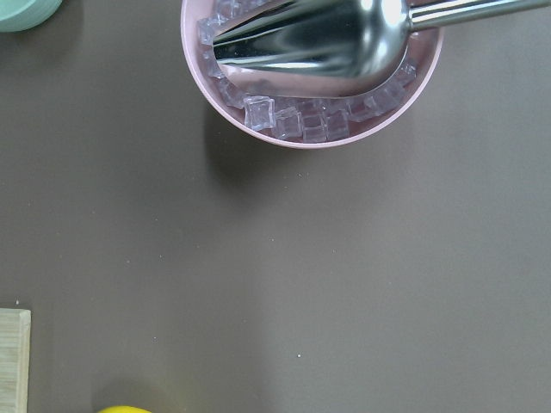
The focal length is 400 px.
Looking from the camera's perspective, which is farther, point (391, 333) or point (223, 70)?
point (391, 333)

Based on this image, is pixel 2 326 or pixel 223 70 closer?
pixel 223 70

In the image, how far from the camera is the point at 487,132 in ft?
1.262

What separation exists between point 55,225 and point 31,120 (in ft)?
0.366

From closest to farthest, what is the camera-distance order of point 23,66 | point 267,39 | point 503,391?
point 267,39 < point 503,391 < point 23,66

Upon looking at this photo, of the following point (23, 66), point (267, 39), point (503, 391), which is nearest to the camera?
point (267, 39)

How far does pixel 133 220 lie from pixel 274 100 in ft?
0.610

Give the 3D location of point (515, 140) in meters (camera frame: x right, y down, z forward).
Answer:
(0.230, -0.062, 0.383)

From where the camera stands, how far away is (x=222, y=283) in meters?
0.386

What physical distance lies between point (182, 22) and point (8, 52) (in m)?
0.235

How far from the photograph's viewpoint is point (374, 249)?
382mm

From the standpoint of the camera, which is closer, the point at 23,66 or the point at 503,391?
the point at 503,391

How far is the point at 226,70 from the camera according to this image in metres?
0.315

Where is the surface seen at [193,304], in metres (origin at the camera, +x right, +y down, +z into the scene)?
(-0.081, 0.096, 0.386)

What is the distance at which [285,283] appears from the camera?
38.3cm

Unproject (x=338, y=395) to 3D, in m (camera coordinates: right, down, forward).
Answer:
(0.058, 0.179, 0.374)

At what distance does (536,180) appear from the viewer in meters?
0.380

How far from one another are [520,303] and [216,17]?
14.78 inches

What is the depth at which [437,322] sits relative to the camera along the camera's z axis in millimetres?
375

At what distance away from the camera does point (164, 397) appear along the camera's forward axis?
38.0 centimetres

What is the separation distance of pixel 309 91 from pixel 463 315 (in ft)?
0.827

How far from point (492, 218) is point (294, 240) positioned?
190mm

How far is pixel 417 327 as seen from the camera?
375 millimetres
